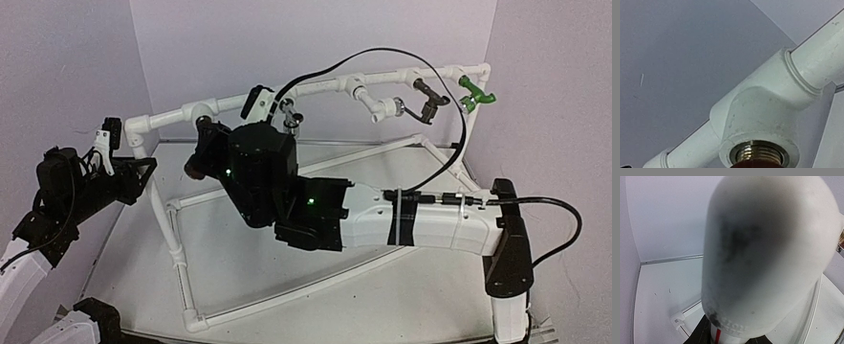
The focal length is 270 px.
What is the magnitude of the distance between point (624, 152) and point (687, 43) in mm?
267

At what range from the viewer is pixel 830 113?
725mm

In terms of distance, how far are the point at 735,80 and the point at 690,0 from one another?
22.0 cm

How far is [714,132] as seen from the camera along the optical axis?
165 mm

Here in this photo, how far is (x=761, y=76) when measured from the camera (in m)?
0.137

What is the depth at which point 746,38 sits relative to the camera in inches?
26.28

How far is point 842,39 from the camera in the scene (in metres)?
0.111

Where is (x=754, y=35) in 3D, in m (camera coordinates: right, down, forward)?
(0.058, -0.124, 0.683)

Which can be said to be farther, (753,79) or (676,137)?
(676,137)

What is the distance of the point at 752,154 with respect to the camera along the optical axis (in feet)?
0.346

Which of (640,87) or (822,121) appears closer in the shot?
(640,87)

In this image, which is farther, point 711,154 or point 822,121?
point 822,121

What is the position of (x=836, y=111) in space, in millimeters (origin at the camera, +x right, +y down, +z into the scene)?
(291, 80, 706)

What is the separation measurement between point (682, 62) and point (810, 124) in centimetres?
37.6

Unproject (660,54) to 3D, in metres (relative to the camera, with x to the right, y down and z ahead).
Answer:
(-0.150, -0.060, 0.540)

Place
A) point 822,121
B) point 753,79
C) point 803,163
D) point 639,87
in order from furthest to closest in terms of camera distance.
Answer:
point 822,121 → point 803,163 → point 639,87 → point 753,79

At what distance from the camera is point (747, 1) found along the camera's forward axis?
0.704 metres

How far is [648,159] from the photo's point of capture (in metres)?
0.474

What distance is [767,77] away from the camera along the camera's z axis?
0.134 meters

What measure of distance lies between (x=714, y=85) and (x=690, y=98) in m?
0.066

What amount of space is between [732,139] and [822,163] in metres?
0.575

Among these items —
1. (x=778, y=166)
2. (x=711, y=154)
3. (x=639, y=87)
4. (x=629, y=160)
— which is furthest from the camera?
(x=639, y=87)

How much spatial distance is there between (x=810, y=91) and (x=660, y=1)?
1.716ft
